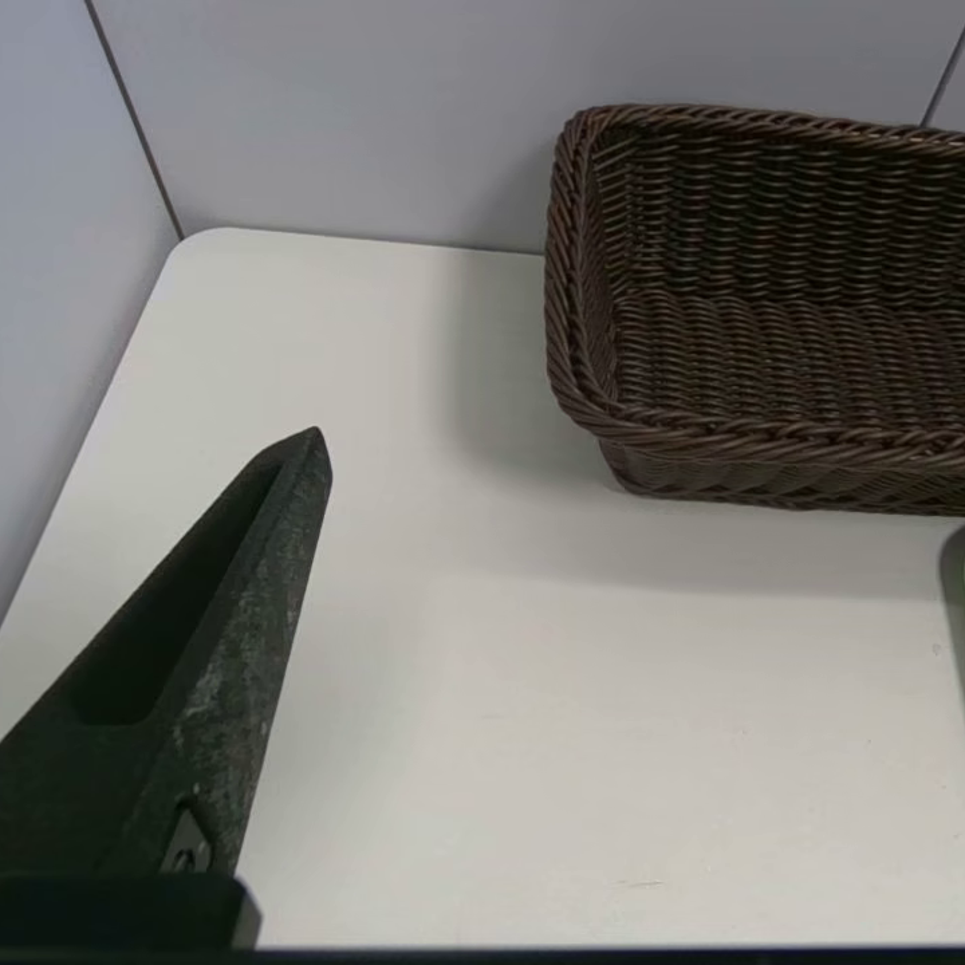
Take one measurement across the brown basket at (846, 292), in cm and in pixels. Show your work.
True span ≈ 19.0 cm
Edges: (897, 511), (922, 129)
Apparent span = √((922 − 897)² + (511 − 129)²) = 383 px
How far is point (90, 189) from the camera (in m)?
0.420
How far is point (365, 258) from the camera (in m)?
0.504
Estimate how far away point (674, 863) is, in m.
0.333
